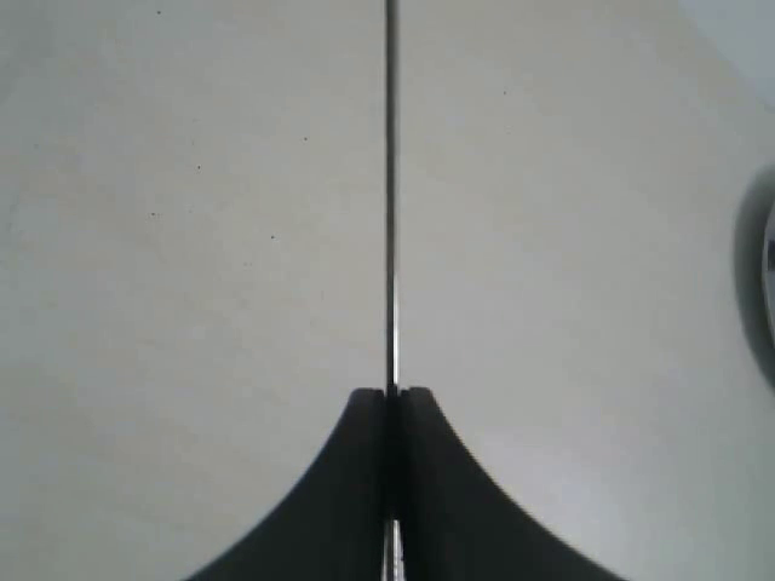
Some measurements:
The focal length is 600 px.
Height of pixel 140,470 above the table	0.000 meters
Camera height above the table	0.246 meters
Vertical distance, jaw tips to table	0.141 meters
